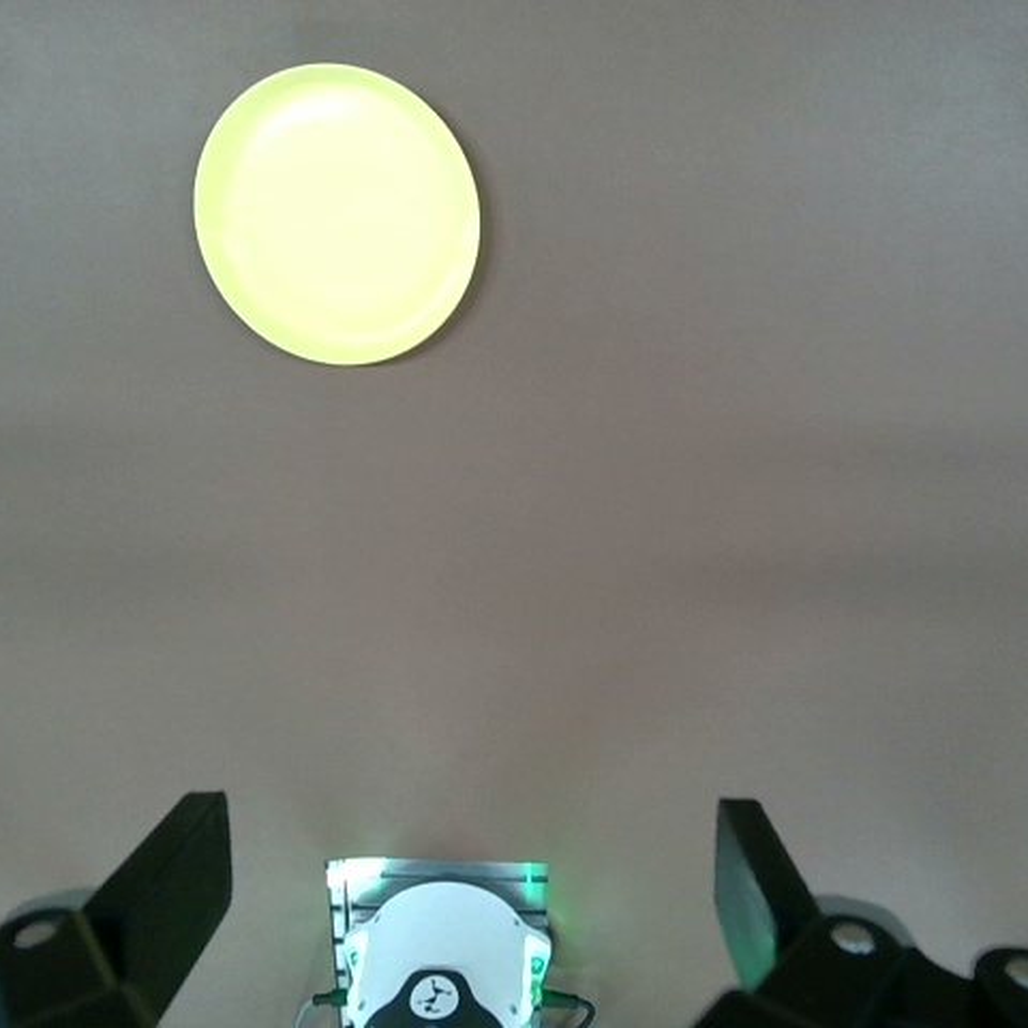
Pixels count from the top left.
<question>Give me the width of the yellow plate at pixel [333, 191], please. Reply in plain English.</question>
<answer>The physical width of the yellow plate at pixel [333, 191] comes out to 18.7 cm.</answer>
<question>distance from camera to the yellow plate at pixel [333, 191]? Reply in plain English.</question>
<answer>The yellow plate at pixel [333, 191] lies at roughly 54.5 cm from the camera.</answer>
